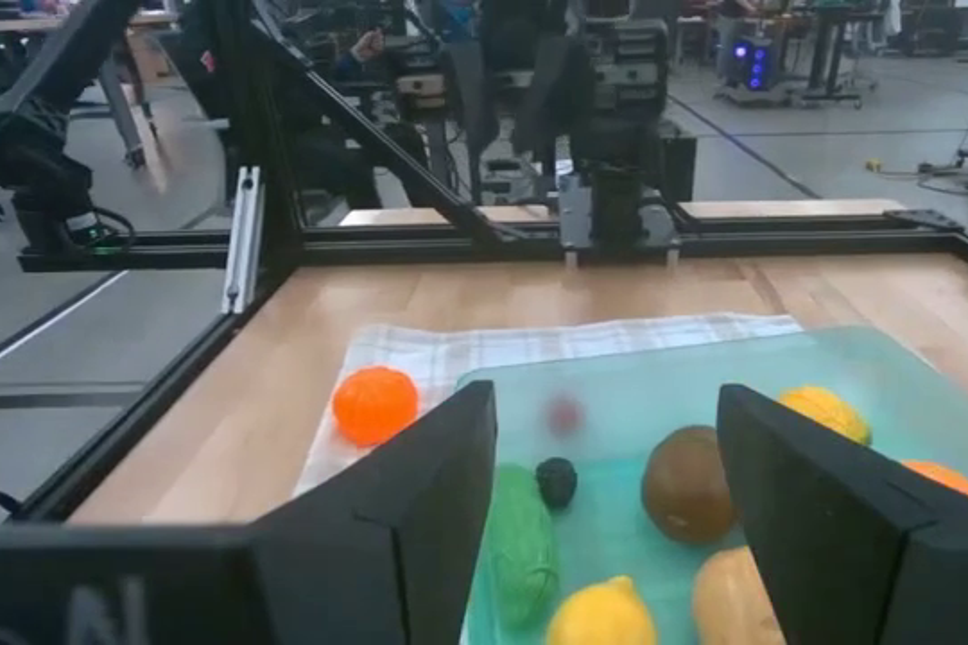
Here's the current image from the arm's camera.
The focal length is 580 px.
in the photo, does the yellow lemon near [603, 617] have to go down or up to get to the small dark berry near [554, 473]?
Up
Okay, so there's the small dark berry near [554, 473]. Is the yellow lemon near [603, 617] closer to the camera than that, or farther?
Closer
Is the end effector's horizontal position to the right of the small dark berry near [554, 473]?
Yep
